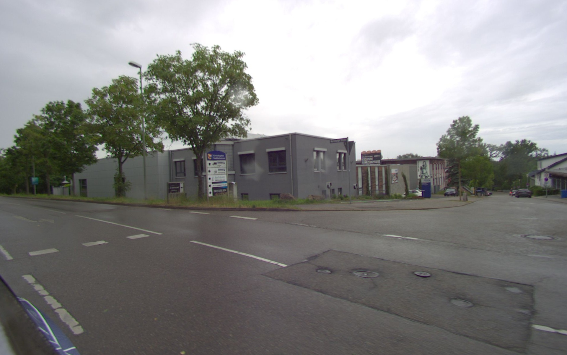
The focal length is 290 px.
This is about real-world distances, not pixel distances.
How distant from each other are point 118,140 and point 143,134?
2210 millimetres

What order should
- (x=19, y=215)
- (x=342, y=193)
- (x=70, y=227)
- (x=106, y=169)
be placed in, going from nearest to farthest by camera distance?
(x=70, y=227) < (x=19, y=215) < (x=342, y=193) < (x=106, y=169)

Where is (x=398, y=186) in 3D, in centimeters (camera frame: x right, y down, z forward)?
(1909, 149, 4720)

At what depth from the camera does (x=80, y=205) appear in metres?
20.1

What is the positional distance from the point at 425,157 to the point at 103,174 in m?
62.0

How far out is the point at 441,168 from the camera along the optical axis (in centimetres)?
7762

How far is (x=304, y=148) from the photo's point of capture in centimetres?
2538

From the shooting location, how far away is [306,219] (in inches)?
399

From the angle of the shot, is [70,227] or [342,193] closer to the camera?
[70,227]

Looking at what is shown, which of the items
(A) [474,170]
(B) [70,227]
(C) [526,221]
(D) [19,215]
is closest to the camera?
(C) [526,221]

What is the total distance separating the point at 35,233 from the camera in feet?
29.0

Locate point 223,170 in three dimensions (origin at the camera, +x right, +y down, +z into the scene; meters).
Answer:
(-3.01, -0.30, 15.98)

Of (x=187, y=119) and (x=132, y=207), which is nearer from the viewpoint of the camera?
(x=187, y=119)

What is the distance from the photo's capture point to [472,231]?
24.4 ft

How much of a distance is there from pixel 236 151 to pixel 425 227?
22024mm

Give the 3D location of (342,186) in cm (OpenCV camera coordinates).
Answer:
(665, 101, 3108)

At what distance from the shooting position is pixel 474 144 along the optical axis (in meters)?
27.0

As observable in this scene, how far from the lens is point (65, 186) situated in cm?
5642

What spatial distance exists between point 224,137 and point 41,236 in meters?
11.1

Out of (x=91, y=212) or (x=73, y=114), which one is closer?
(x=91, y=212)

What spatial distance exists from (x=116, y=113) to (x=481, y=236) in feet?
76.5

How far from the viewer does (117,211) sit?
14.7 m

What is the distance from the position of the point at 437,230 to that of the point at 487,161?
171ft
